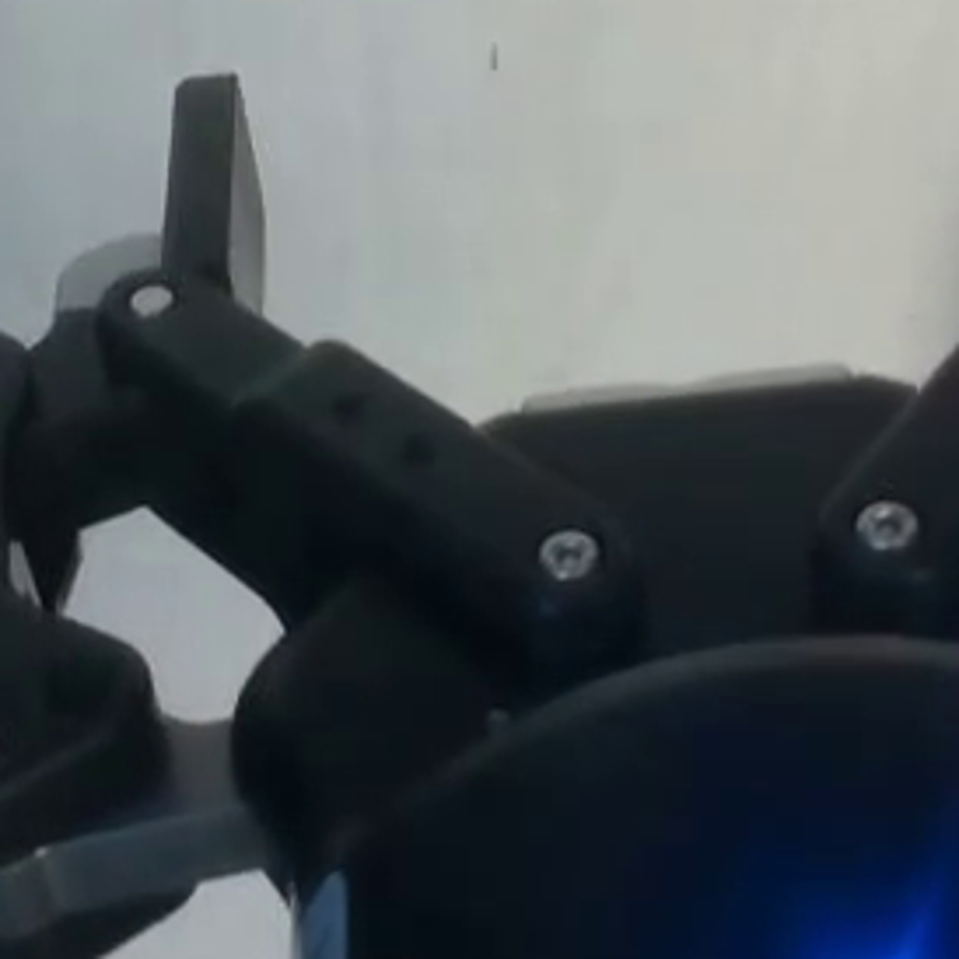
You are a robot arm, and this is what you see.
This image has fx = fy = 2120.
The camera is 38.3 centimeters above the work surface.
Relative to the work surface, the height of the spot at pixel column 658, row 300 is 0.0 centimeters.
